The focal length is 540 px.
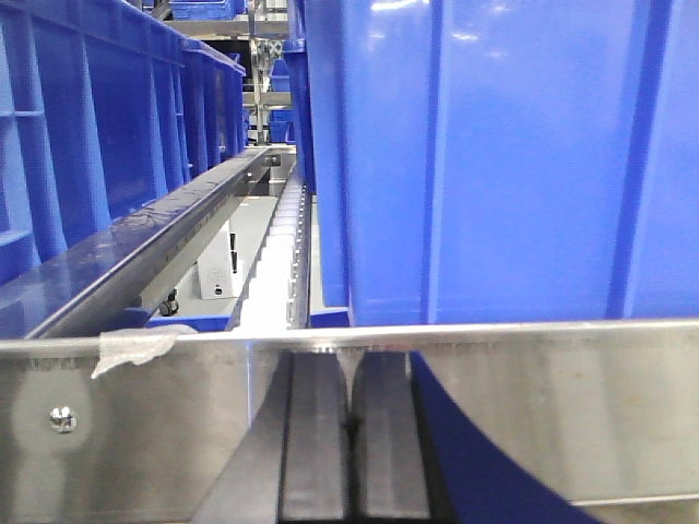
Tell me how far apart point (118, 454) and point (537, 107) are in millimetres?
175

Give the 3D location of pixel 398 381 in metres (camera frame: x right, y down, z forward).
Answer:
(0.009, 0.025, 0.097)

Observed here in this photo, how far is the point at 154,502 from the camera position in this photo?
179 millimetres

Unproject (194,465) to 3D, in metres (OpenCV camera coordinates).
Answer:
(-0.051, 0.074, 0.181)

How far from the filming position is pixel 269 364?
0.192m

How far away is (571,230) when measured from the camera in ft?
0.631

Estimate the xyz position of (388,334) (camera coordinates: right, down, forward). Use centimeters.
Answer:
(1.3, 2.9, 17.2)

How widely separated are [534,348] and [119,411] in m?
0.139

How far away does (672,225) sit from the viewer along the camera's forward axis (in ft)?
0.656

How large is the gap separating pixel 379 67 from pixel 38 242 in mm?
202

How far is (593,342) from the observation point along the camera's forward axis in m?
0.187

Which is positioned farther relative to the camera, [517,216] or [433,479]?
[517,216]

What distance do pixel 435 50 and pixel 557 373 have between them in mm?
119

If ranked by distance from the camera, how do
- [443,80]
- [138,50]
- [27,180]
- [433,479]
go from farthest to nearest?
[138,50]
[27,180]
[443,80]
[433,479]

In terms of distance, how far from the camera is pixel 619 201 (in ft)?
0.625

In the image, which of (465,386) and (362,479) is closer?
(362,479)

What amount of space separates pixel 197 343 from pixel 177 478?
0.155ft

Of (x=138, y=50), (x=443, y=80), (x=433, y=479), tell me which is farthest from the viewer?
(x=138, y=50)

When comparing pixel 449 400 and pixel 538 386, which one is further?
pixel 538 386

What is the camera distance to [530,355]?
0.188 metres

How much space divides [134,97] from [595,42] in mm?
350

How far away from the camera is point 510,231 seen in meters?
0.191

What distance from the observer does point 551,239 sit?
0.193m
